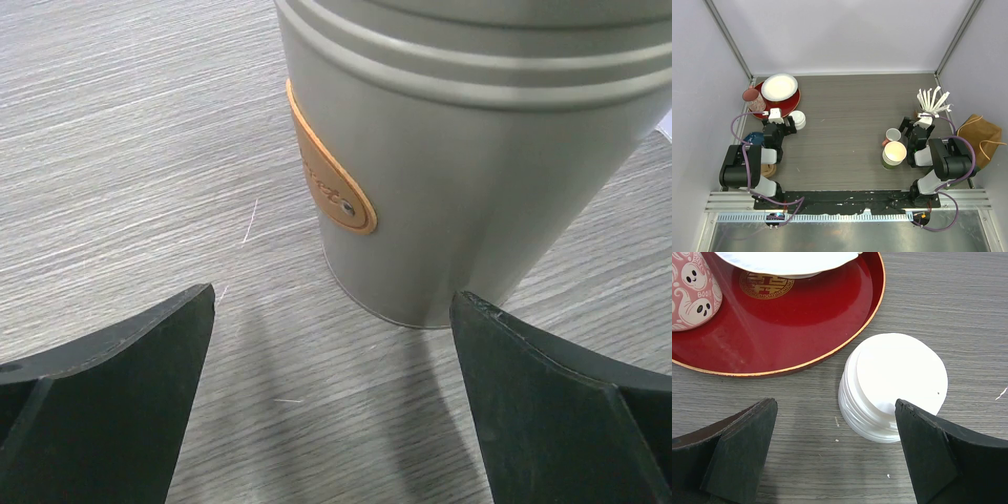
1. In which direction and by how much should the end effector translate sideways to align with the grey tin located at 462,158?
Right: 2.9 centimetres
